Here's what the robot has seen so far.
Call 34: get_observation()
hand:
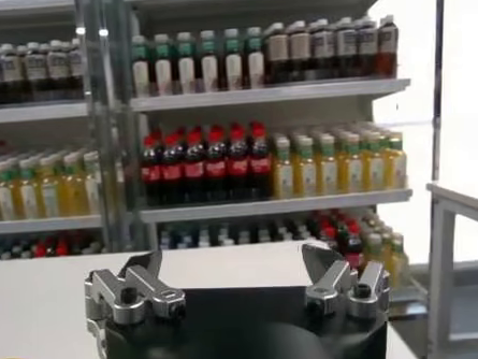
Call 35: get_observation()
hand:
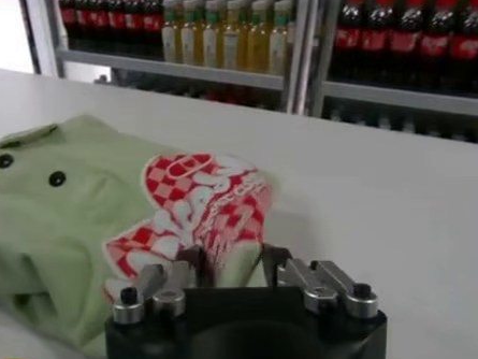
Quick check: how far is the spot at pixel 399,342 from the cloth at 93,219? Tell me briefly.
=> 21.1 centimeters or so.
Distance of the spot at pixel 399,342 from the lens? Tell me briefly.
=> It's 21.6 centimeters away.
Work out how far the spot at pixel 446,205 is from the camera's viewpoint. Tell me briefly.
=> 34.9 centimeters or so.
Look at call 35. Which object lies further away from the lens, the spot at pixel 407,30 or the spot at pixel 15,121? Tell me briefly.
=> It would be the spot at pixel 407,30.
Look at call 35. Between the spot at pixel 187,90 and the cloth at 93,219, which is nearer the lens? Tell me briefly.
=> The cloth at 93,219 is nearer.
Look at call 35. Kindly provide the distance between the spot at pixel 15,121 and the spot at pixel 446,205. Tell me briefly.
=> Roughly 55.2 centimeters in a straight line.
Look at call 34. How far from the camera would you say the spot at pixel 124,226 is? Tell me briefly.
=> Roughly 104.0 centimeters from the viewpoint.
